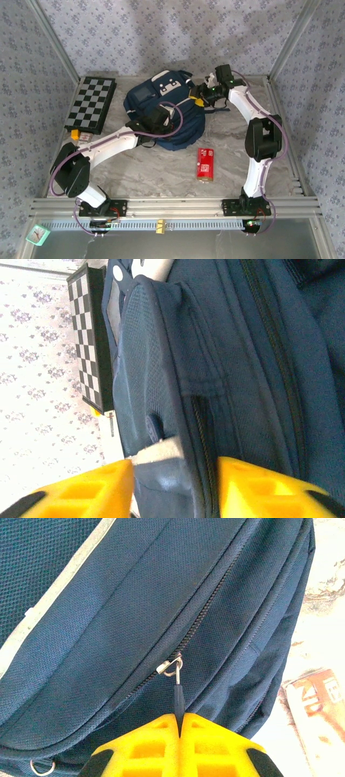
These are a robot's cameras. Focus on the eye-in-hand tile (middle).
Along the camera's viewing axis, the spot at pixel (247, 491) is 2.5 in out.
The spot at pixel (201, 463) is at a depth of 3.3 in.
From the viewpoint of this photo, the spot at pixel (182, 315) is 3.8 in away.
The estimated depth of the spot at pixel (255, 351) from the camera is 3.6 in.
By my estimate, the short zipper @ (202, 437) is 3.4 in from the camera.
